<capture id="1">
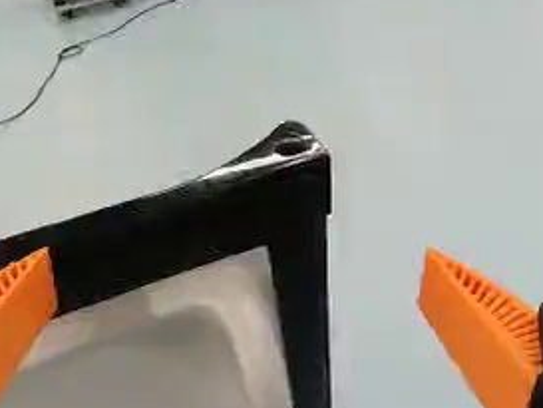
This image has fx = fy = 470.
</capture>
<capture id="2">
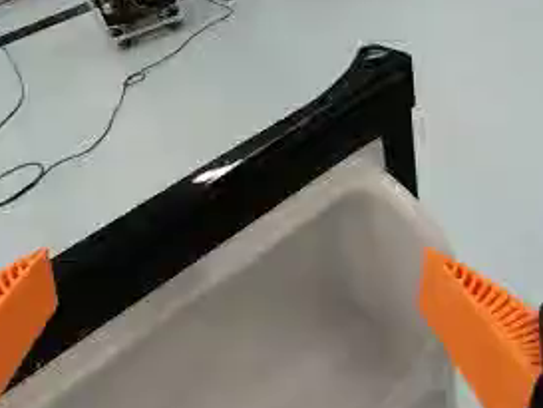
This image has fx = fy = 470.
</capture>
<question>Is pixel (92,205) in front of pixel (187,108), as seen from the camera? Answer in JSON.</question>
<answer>{"result": true}</answer>
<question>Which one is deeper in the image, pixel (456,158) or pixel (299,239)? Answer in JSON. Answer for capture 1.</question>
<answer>{"result": "pixel (456,158)"}</answer>
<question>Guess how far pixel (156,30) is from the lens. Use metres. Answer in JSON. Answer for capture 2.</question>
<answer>{"result_m": 2.80}</answer>
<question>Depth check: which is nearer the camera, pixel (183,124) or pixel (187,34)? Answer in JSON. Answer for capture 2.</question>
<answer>{"result": "pixel (183,124)"}</answer>
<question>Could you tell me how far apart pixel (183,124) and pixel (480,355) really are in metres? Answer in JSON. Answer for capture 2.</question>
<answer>{"result_m": 1.84}</answer>
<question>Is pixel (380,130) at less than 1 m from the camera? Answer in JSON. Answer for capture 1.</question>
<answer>{"result": false}</answer>
